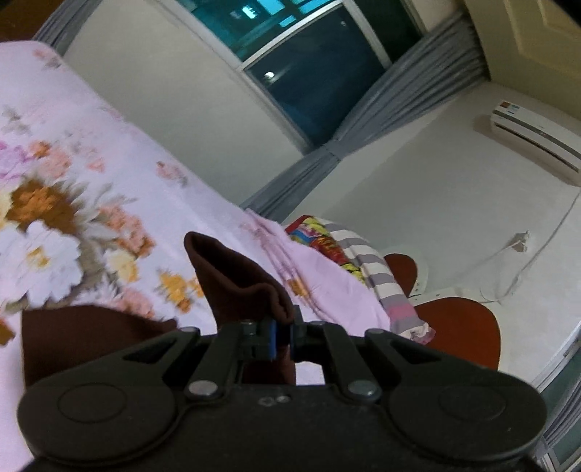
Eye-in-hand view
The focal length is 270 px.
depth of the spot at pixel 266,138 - 1.67 meters
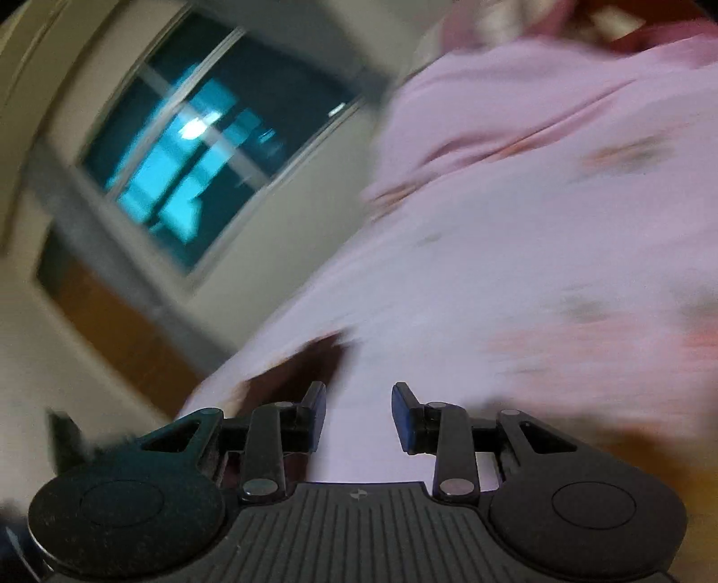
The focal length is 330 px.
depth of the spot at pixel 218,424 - 0.08 meters
